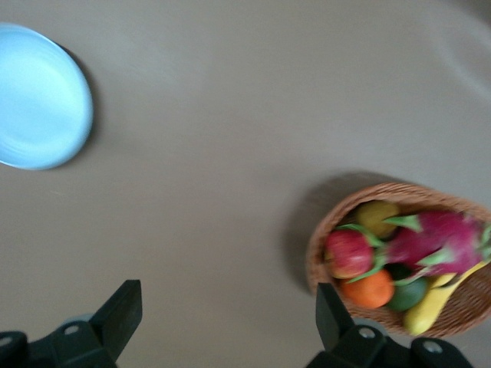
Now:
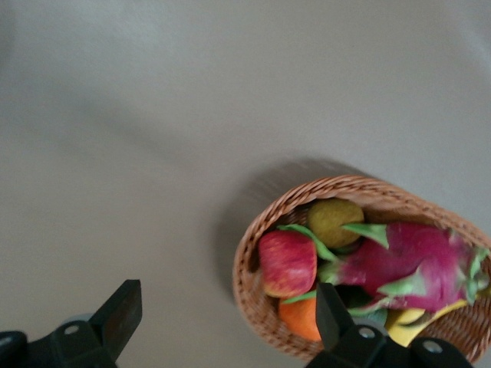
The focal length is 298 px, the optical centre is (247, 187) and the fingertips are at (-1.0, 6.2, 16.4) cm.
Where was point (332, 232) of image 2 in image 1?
[377, 225]
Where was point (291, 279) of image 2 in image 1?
[354, 264]
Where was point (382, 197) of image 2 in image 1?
[409, 195]
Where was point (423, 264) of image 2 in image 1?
[449, 239]
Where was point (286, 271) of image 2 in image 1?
[350, 258]
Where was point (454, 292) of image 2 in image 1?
[475, 256]
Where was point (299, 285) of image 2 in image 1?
[360, 267]
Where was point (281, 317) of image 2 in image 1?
[346, 294]
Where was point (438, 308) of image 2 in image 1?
[465, 270]
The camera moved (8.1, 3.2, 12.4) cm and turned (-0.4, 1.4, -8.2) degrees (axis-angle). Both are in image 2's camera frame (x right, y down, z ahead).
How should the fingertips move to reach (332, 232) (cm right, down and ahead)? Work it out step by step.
Same point in image 1: (377, 225)
Lens distortion: small
Corrected for the turn = (377, 225) rotated by (0.4, -1.4, 8.2) degrees = (362, 240)
Disparity in x = 362 - 332 = 30 px
Pixels from centre = 362 - 247 = 115 px
Depth = (focal length * move right - pixels from centre * move ahead) / disparity = (298 * 8.1 - 115 * 12.4) / 30 = (2413.8 - 1426) / 30 = 987.8 / 30 = 32.9 cm
Right of the camera = (x - centre x) * depth / focal length = (332 - 247) * 32.9 / 298 = 9.4 cm
Down from the camera = (y - centre y) * depth / focal length = (232 - 187) * 32.9 / 298 = 5.0 cm
Offset = (right, down, depth) - fingertips = (9.4, 5.0, 32.9) - (-1.0, 6.2, 16.4) = (10.4, -1.2, 16.5) cm
Between the fingers? no
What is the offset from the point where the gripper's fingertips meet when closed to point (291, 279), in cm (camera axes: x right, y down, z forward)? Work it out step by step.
Same point in image 1: (354, 264)
Lens distortion: small
Corrected for the turn = (354, 264) rotated by (0.4, -1.4, 8.2) degrees = (334, 275)
Disparity in x = 334 - 291 = 43 px
Pixels from centre = 334 - 247 = 87 px
Depth = (focal length * move right - pixels from centre * move ahead) / disparity = (298 * 8.1 - 87 * 12.4) / 43 = (2413.8 - 1078.8) / 43 = 1335 / 43 = 31.0 cm
Right of the camera = (x - centre x) * depth / focal length = (291 - 247) * 31.0 / 298 = 4.6 cm
Down from the camera = (y - centre y) * depth / focal length = (279 - 187) * 31.0 / 298 = 9.6 cm
Offset = (right, down, depth) - fingertips = (4.6, 9.6, 31.0) - (-1.0, 6.2, 16.4) = (5.6, 3.4, 14.6) cm
Between the fingers? no
